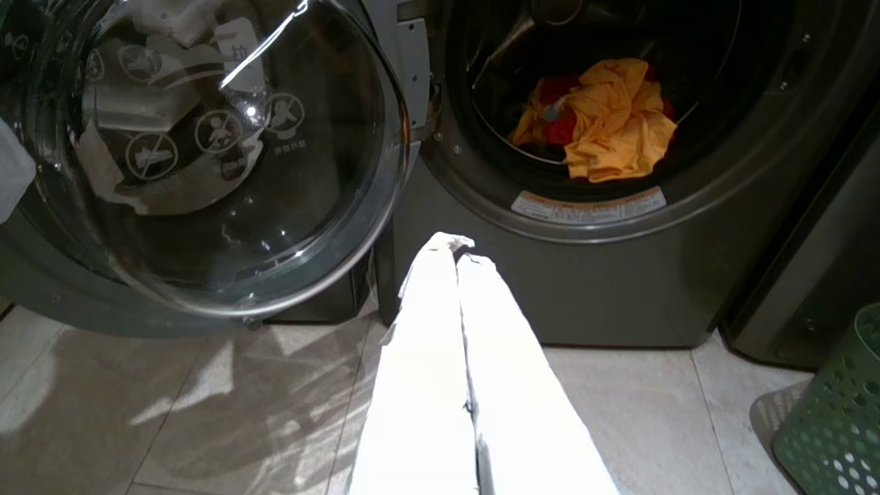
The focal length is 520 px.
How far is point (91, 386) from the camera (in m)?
1.012
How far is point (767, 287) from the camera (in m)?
0.920
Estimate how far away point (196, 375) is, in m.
1.029
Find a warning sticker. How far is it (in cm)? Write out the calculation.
Location: (587, 208)
Edges: (511, 209), (664, 204)
Size in pixels = sqrt((664 - 511)^2 + (209 - 204)^2) = 153 px
Real size: about 24.5 cm
Depth = focal length * real size / size in pixels = 520 * 24.5 / 153 = 83.3 cm
